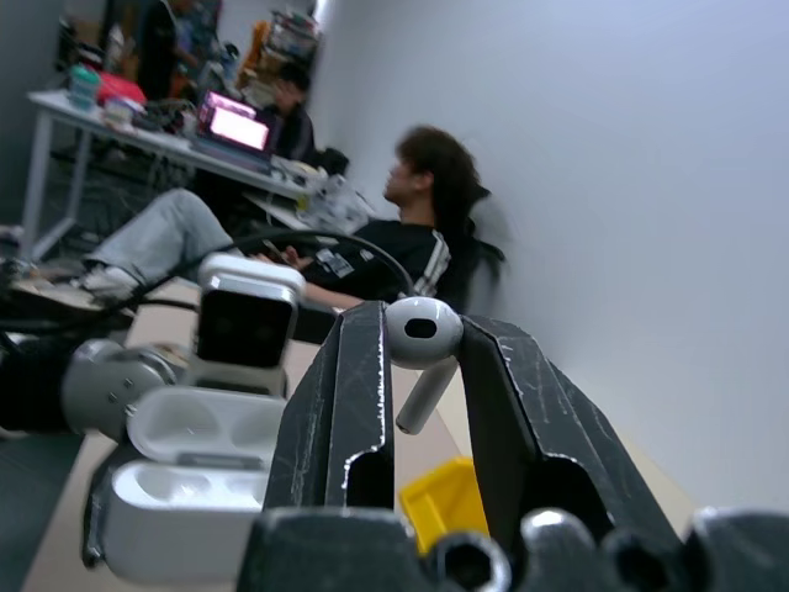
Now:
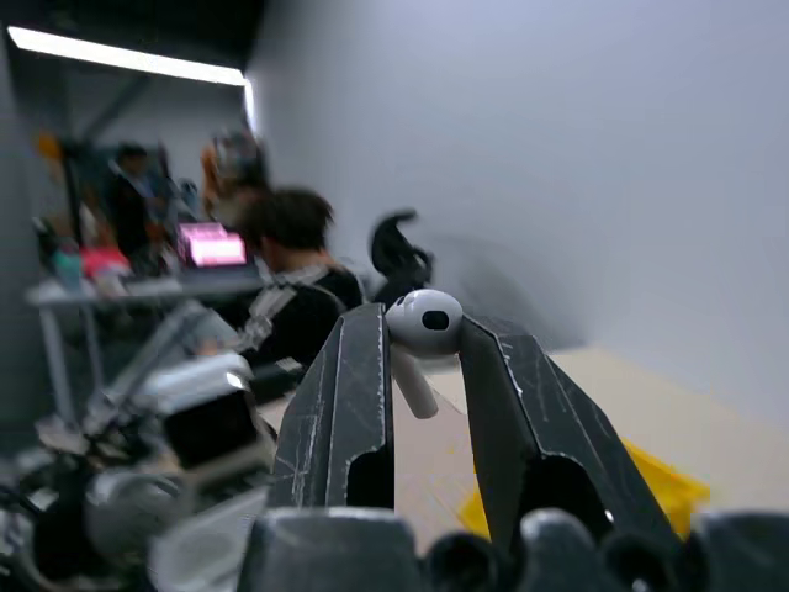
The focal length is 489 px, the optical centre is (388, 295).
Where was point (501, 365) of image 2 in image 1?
on the gripper
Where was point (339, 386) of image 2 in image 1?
on the gripper
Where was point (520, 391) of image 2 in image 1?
on the gripper
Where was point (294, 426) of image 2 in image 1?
on the gripper
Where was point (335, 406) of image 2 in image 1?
on the gripper
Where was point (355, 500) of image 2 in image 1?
on the gripper
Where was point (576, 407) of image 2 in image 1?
on the gripper
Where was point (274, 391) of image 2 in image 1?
[317, 336]
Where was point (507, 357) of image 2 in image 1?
on the gripper
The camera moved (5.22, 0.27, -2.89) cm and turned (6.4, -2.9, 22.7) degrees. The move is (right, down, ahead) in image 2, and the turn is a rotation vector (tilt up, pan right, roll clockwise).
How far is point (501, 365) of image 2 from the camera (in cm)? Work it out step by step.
Same point in image 1: it moves with the camera, so can't triangulate
Depth ≈ 7.3 cm
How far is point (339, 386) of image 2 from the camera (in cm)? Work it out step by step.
Same point in image 1: it moves with the camera, so can't triangulate
Depth ≈ 6.8 cm
